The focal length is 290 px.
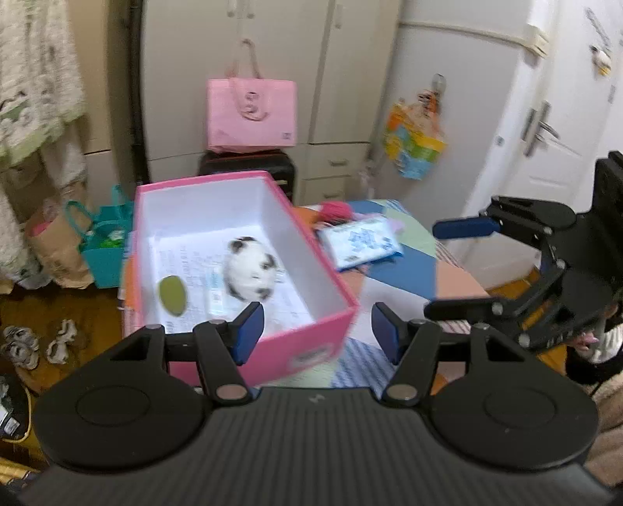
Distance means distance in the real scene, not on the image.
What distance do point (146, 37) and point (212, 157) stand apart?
20.81 inches

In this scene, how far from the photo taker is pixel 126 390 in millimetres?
51

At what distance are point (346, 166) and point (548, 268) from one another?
1.35 metres

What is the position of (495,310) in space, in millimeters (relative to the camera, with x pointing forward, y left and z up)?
(142, -105, -41)

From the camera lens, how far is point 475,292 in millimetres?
472

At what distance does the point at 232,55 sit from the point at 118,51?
0.52 metres

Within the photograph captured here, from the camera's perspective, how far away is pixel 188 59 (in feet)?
2.62

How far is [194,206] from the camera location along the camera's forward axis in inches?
16.98

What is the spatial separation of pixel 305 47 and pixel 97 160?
97.1 cm

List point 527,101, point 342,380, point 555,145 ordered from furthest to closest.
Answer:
point 555,145
point 527,101
point 342,380

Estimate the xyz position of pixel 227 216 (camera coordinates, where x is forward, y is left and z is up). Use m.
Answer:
(0.472, 0.145, 0.038)

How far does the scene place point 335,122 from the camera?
1.24 meters

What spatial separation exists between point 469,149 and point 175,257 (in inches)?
37.14

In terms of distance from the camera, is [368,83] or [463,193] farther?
[368,83]

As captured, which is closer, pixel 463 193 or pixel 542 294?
pixel 542 294

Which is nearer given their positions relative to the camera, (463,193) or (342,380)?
(342,380)

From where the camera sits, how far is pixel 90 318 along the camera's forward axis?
36.24 inches

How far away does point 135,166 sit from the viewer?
1.17 m

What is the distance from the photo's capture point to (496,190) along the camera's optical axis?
0.91 meters

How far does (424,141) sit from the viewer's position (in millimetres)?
948

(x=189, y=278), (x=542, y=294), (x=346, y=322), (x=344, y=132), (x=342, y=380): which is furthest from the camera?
(x=344, y=132)

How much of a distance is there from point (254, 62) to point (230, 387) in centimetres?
111.0

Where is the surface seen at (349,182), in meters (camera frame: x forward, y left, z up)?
(1.489, -0.181, 0.299)
